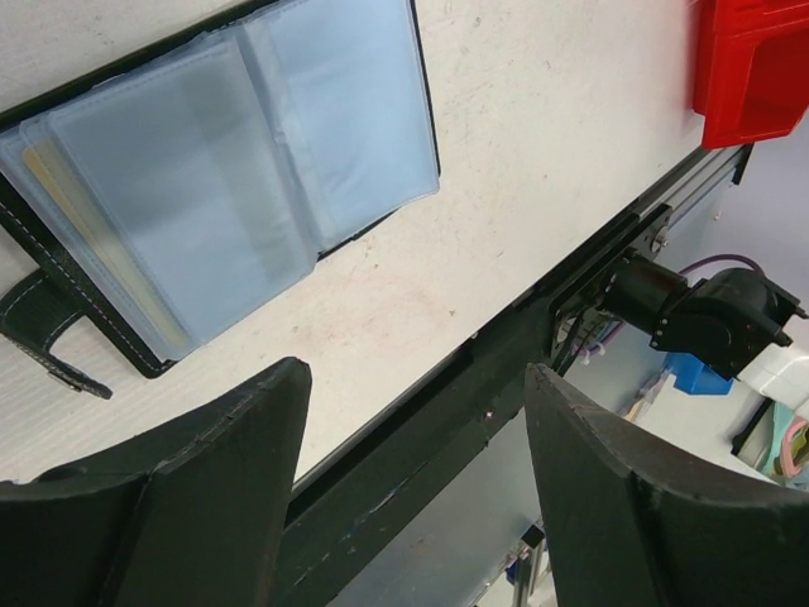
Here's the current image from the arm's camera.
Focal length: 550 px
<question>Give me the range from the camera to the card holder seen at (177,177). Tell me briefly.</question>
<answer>The camera is 0.170 m from the card holder seen at (177,177).</answer>
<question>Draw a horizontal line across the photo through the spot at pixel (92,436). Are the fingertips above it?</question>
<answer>Yes.</answer>
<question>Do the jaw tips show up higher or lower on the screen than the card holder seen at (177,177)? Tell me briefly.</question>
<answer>The jaw tips are lower in the shot.</answer>
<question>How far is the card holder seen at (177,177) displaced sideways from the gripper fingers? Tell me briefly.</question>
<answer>0.075 m left.</answer>
